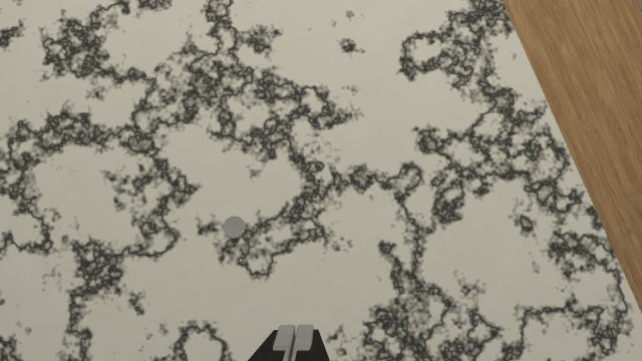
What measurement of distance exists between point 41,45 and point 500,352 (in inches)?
21.89

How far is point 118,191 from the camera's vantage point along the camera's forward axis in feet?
1.313

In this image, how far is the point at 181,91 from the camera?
0.409 m

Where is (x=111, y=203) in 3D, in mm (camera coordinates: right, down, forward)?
(-208, 22, 399)

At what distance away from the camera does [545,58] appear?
1199mm

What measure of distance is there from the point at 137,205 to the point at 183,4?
0.694 ft

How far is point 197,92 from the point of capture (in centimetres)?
40.9

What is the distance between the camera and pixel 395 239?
40.2 centimetres

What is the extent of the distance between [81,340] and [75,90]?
0.248 meters

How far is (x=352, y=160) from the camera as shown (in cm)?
40.7

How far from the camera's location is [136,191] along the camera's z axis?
40.1cm

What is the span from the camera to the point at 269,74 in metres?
0.412

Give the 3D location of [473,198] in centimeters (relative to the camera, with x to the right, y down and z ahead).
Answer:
(15.5, 1.8, 40.7)

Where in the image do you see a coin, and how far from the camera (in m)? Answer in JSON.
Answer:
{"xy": [234, 227], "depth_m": 0.398}

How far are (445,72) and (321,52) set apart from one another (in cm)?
13.1
